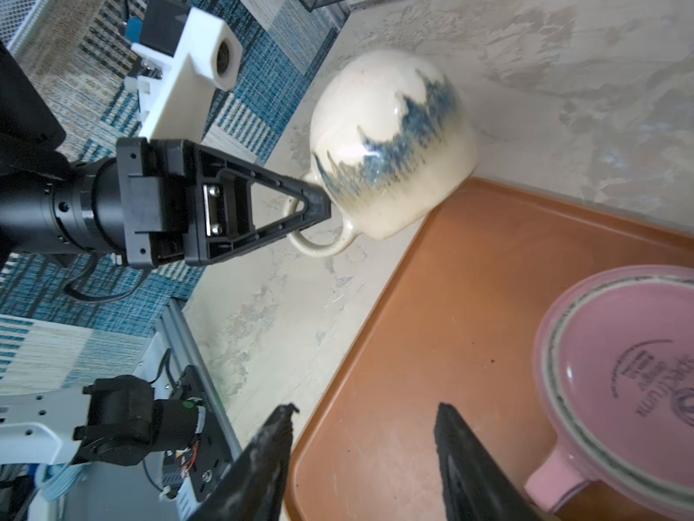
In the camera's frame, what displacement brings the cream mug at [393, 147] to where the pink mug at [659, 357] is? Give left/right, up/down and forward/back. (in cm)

Right: 10 centimeters, then down: 9 centimeters, then back: 4 centimeters

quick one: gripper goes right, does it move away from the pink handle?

No

